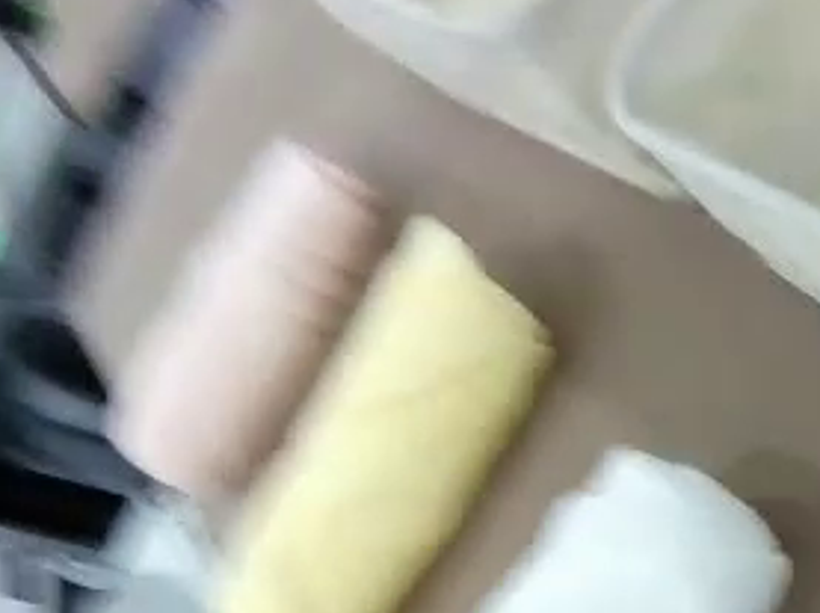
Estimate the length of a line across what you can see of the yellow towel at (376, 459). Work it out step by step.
True size ≈ 9.2 cm
Edges: (303, 418), (465, 510)
Size in the image = √((465 - 303)² + (510 - 418)²) = 186 px
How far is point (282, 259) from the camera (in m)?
0.608
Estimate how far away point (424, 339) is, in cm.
47.5
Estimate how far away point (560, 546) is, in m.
0.382
